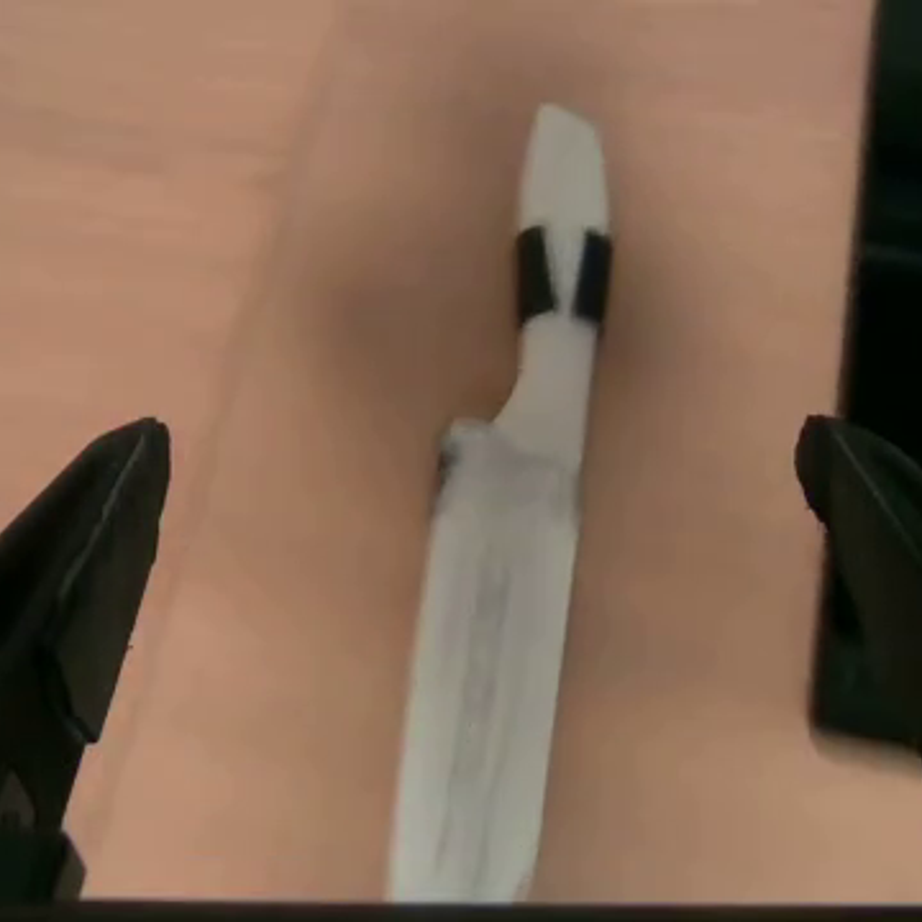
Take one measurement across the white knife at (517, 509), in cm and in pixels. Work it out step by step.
Physical size ≈ 4.4 cm
Edge pixels: (438, 499), (578, 517)
Size in the image = sqrt((578 - 438)^2 + (517 - 499)^2) = 141 px
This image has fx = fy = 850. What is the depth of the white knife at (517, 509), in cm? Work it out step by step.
Distance from the camera = focal length * physical size / size in the image = 850 * 4.4 / 141 = 26.5 cm
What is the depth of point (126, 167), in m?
0.322
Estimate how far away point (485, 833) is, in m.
0.241
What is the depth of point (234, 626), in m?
0.272
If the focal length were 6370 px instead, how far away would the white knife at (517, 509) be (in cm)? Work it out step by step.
Distance from the camera = focal length * physical size / size in the image = 6370 * 4.4 / 141 = 198.8 cm
